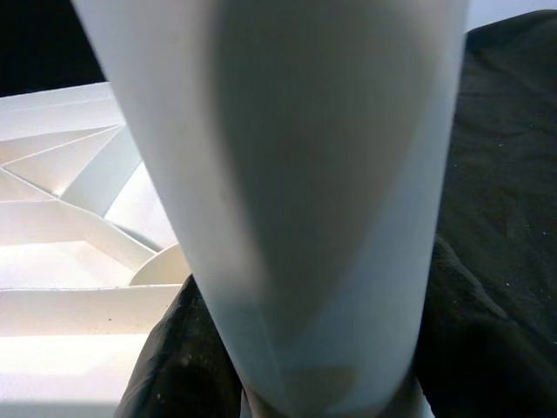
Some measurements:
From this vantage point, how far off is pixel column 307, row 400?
5.9cm
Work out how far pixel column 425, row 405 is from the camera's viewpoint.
6.9cm
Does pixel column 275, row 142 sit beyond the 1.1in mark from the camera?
yes
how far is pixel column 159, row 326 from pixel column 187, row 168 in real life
3.3cm
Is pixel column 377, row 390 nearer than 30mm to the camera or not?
no
